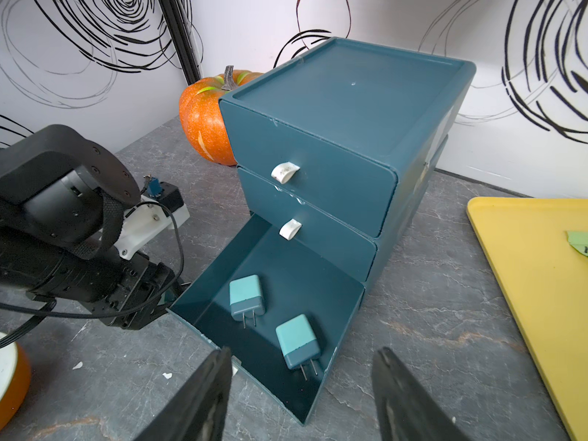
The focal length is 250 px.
estimated depth of the spot at pixel (x=433, y=179) - 18.9 inches
point-to-point distance the spot at pixel (x=433, y=179)–the spot at pixel (x=306, y=374) - 15.9 inches
deeper object, the spot at pixel (x=306, y=374) vs the spot at pixel (x=360, y=149) - The spot at pixel (x=306, y=374)
the spot at pixel (x=511, y=184) rearward offset from the spot at pixel (x=429, y=312) - 5.6 inches
proximity winner the spot at pixel (x=448, y=360) vs the spot at pixel (x=237, y=265) - The spot at pixel (x=448, y=360)
